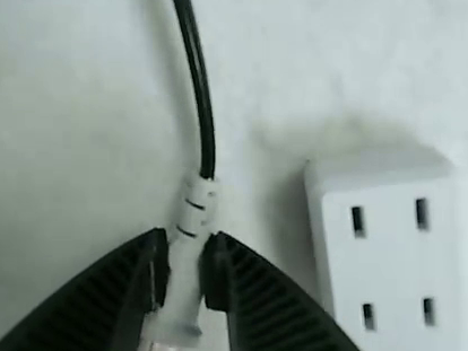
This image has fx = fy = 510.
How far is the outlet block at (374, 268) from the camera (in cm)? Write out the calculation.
True span ≈ 2.7 cm
Edges: (317, 275), (456, 259)
Span in the image = √((456 − 317)² + (275 − 259)²) = 140 px
Depth = focal length × true span ÷ span in the image = 510 × 2.7 ÷ 140 = 9.8 cm
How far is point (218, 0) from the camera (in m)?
0.114
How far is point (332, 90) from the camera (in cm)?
11.5
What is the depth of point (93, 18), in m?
0.119
